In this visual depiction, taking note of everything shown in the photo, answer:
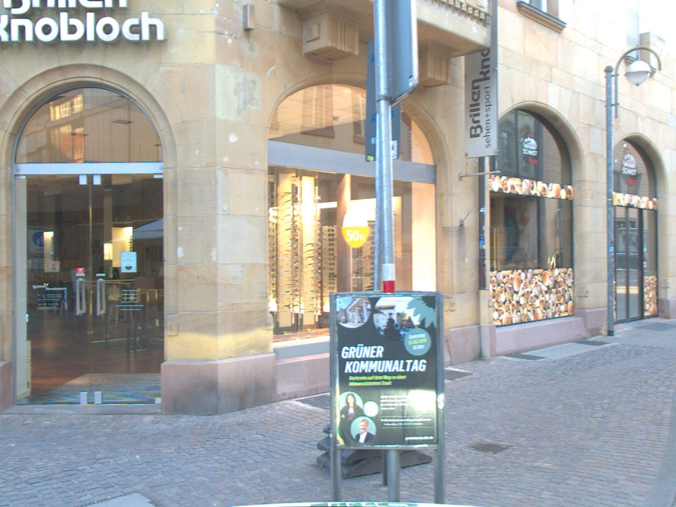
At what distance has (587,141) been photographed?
39.9ft

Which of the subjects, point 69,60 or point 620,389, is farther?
point 620,389

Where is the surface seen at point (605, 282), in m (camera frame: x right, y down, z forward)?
(4.93, 0.52, 12.65)

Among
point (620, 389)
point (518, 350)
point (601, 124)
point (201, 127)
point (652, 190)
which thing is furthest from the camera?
point (652, 190)

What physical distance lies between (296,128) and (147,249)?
11.6 m

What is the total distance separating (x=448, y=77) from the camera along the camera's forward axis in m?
8.53

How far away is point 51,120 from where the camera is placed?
336 inches

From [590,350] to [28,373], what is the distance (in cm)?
795

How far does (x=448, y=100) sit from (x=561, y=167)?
168 inches

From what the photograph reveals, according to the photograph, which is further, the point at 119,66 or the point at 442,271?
the point at 442,271

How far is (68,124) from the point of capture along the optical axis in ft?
28.7

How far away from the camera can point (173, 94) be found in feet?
21.0

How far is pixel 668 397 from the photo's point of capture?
7091 millimetres

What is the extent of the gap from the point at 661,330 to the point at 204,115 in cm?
1015

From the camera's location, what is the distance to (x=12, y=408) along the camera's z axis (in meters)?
6.49

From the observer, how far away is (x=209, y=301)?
641cm

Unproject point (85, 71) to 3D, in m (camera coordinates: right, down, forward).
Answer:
(-2.41, -1.66, 6.49)

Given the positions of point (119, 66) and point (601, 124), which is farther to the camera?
point (601, 124)

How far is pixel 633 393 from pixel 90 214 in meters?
20.7

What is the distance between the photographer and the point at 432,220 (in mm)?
9446

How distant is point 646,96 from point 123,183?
524 inches

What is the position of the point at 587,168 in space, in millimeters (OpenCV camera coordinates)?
(4444, -1441, 12198)

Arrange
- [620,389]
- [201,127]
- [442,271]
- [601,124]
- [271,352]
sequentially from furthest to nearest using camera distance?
[601,124] > [442,271] > [620,389] > [271,352] > [201,127]
